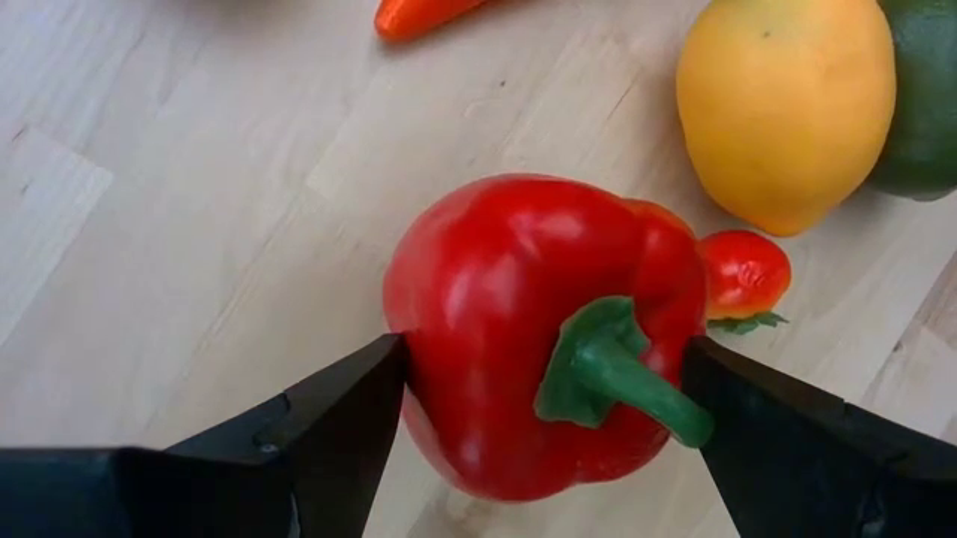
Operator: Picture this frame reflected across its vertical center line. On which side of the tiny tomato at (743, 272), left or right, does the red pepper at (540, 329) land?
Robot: right
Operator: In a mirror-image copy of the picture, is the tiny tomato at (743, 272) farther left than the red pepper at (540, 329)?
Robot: yes
